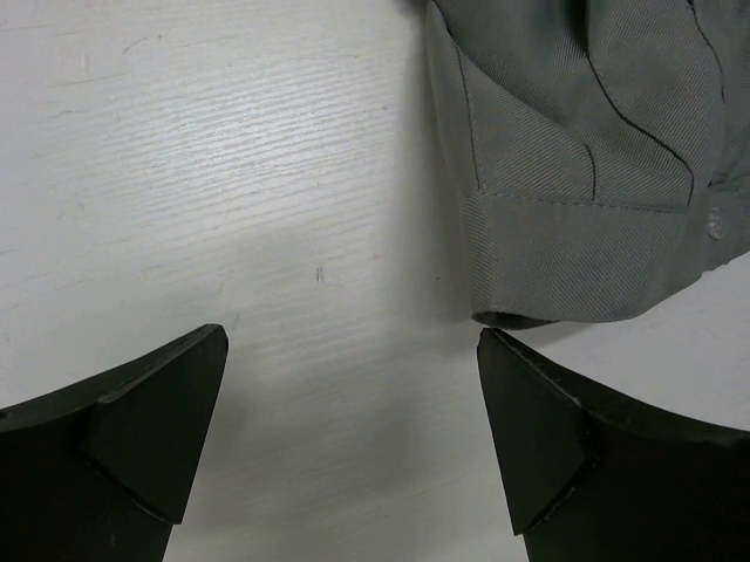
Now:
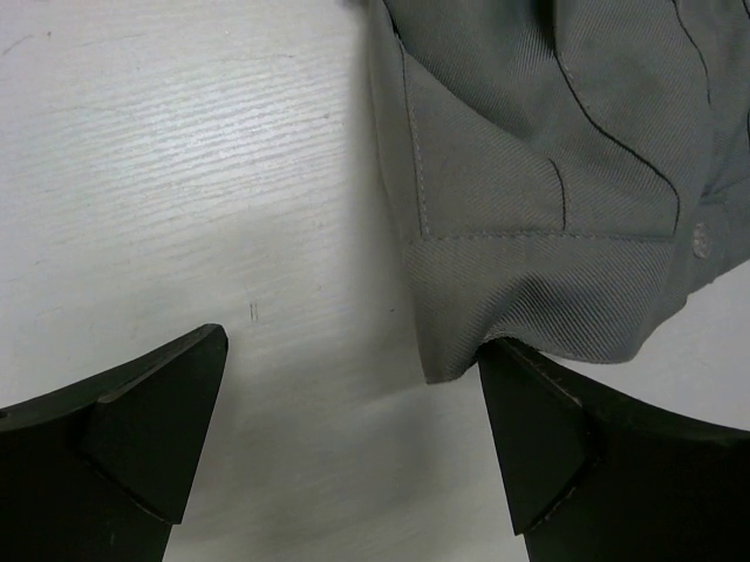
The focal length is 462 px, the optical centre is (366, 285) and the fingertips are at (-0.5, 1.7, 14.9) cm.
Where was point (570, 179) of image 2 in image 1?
[600, 159]
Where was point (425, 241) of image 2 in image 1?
[482, 195]
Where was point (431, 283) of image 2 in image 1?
[485, 230]
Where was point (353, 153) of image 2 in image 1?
[406, 141]
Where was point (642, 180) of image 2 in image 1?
[662, 162]
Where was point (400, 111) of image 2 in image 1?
[458, 95]
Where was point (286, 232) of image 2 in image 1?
[350, 207]
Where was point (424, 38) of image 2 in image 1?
[474, 39]
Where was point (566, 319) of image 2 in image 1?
[593, 278]
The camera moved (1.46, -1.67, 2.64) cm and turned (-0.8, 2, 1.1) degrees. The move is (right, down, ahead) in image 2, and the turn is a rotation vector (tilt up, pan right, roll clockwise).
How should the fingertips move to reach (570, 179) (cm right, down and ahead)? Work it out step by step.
In image 1: (600, 159)
Lens distortion: small
Corrected for the turn = (600, 159) rotated by (0.8, -2, -1.1) degrees = (578, 150)
Shift in y = 150 - 179 = -29 px
Pixels from centre = 150 - 285 = -135 px
Depth = (focal length * move down - pixels from centre * move ahead) / shift = (462 * (-1.67) - (-135) * 2.64) / (-29) = (-771.54 - (-356.4)) / (-29) = -415.14 / (-29) = 14.3 cm
Right of the camera = (x - centre x) * depth / focal length = (570 - 366) * 14.3 / 462 = 6.3 cm
Down from the camera = (y - centre y) * depth / focal length = (179 - 285) * 14.3 / 462 = -3.3 cm
From the fingertips = (right, down, depth) - fingertips = (6.3, -3.3, 14.3) - (-0.5, 1.7, 14.9) = (6.8, -5.0, -0.6) cm
If I closed now, would that point be between the fingertips? no
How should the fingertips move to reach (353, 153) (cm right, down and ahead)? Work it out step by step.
In image 1: (406, 141)
Lens distortion: small
Corrected for the turn = (406, 141) rotated by (0.8, -2, -1.1) degrees = (387, 134)
Shift in x = 387 - 353 = 34 px
Pixels from centre = 387 - 366 = 21 px
Depth = (focal length * move right - pixels from centre * move ahead) / shift = (462 * 1.46 - 21 * 2.64) / 34 = (674.52 - 55.44) / 34 = 619.08 / 34 = 18.2 cm
Right of the camera = (x - centre x) * depth / focal length = (353 - 366) * 18.2 / 462 = -0.5 cm
Down from the camera = (y - centre y) * depth / focal length = (153 - 285) * 18.2 / 462 = -5.2 cm
From the fingertips = (right, down, depth) - fingertips = (-0.5, -5.2, 18.2) - (-0.5, 1.7, 14.9) = (0.0, -6.9, 3.3) cm
If I closed now, would that point be between the fingertips? no
